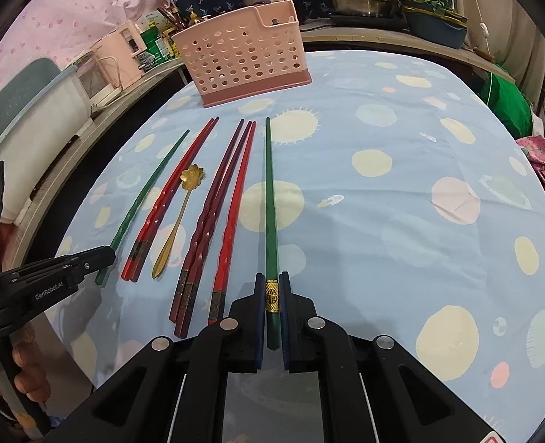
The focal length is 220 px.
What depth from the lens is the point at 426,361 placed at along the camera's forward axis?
0.268ft

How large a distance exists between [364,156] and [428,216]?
0.07 metres

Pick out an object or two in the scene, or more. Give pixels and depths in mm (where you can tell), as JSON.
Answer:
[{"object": "planter", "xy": [436, 24]}, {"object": "table", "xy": [415, 207], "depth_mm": 135}]

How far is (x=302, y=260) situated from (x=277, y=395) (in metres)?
0.09

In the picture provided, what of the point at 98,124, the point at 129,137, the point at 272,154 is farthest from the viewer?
the point at 129,137

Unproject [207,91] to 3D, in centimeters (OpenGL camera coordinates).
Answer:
(-10.6, 21.3, -30.6)

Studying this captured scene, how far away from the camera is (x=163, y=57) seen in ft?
2.03

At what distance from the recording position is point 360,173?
0.17m

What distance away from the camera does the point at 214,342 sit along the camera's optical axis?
0.06 metres

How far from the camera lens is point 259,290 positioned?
97 millimetres

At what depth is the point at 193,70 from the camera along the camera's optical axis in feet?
0.90

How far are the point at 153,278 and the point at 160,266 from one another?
0.039 ft

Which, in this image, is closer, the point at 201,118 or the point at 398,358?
the point at 398,358

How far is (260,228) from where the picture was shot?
0.527ft

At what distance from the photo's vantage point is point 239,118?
26.6cm

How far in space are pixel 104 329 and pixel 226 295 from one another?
0.439ft

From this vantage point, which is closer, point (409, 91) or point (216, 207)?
point (216, 207)

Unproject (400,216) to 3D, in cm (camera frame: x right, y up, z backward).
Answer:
(8.8, 0.4, -13.6)
